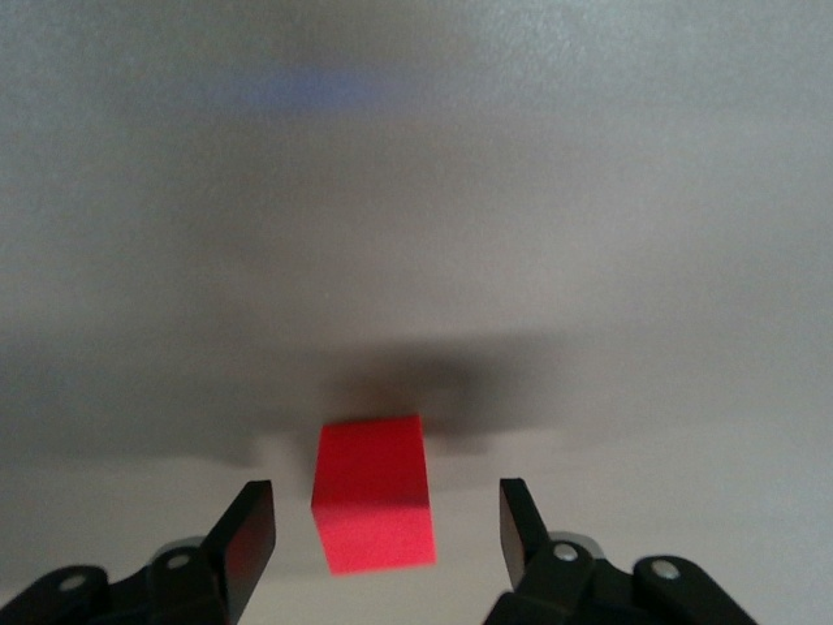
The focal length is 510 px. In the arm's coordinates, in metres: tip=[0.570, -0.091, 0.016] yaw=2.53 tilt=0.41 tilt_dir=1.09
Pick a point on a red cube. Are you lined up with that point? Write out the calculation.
Red cube: at (374, 494)
Where the gripper would land: (386, 497)
Error right in the image ~ -0.003 m
Error up in the image ~ 0.016 m
Image right, in the arm's axes = (cos(yaw), sin(yaw)) = (cos(2.53), sin(2.53)) = (-0.819, 0.574)
Image up, in the arm's axes = (-sin(yaw), cos(yaw)) = (-0.574, -0.819)
Move = error right * image right + error up * image up = -0.003 * (-0.819, 0.574) + 0.016 * (-0.574, -0.819) = (-0.007, -0.015) m
Goal = tip + move = (0.570, -0.091) + (-0.007, -0.015) = (0.563, -0.106) m
Length of the move = sqrt((-0.007)**2 + (-0.015)**2) = 0.017 m
Lined up (within 0.02 m)? 0.017 < 0.02, so yes
